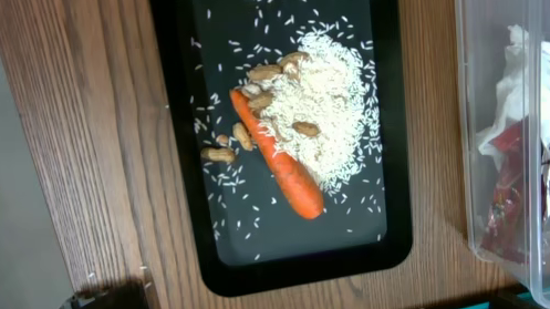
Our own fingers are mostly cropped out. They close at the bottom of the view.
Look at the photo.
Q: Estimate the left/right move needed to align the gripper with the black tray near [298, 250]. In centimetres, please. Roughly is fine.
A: 2 cm to the left
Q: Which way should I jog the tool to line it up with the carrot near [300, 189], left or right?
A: left
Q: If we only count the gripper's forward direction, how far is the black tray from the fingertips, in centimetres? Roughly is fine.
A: 21 cm
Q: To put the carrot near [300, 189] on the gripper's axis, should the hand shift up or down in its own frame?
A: down
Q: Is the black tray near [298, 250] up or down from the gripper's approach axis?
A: down
